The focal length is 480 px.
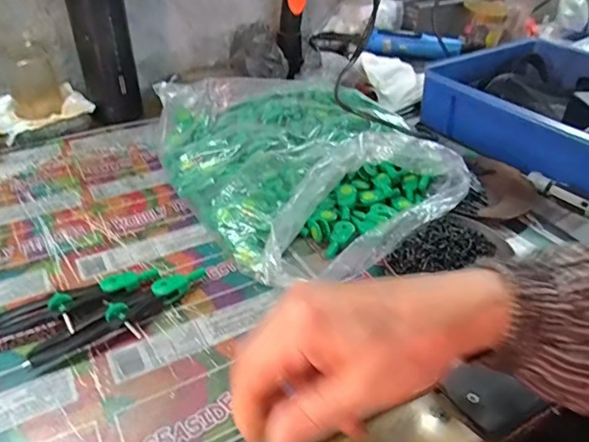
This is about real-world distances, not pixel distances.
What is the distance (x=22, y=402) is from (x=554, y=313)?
0.318 m

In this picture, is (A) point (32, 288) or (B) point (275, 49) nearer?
(A) point (32, 288)

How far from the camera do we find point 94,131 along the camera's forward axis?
634 mm

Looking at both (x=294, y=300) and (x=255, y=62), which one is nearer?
(x=294, y=300)

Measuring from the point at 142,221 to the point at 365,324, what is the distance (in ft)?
1.058

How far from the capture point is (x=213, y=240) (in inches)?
17.78

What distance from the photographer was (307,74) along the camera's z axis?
0.753 metres

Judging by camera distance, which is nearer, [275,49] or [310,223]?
[310,223]

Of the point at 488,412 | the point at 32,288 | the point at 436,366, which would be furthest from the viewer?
the point at 32,288

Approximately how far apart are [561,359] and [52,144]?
0.591 m

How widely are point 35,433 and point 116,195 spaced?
0.886 ft

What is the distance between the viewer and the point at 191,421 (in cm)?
30.6

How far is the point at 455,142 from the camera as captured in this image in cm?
63.7

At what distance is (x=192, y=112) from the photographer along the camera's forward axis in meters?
0.584

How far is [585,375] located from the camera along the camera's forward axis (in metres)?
0.234

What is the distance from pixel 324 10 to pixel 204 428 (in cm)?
76.2

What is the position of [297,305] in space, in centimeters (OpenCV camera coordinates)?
(0.1, 3.9, 22.2)

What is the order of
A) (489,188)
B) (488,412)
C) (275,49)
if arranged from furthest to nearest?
(275,49)
(489,188)
(488,412)

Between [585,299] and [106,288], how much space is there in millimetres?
327

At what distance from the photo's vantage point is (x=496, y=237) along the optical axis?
448 mm

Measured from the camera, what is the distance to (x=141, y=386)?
1.071ft

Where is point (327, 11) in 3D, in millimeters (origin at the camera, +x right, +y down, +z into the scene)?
(59, -378, 874)

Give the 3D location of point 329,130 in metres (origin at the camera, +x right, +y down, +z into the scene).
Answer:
(0.039, -0.102, 0.550)
